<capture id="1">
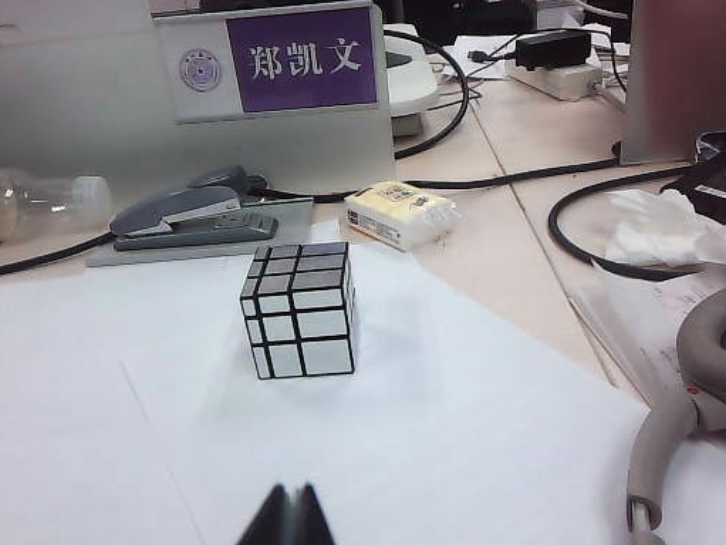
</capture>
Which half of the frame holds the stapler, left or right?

Left.

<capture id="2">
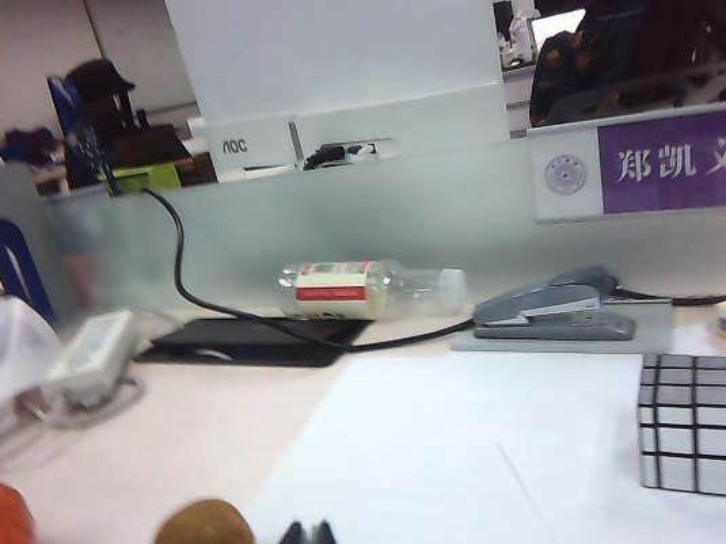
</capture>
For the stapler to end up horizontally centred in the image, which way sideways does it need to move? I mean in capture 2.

Left.

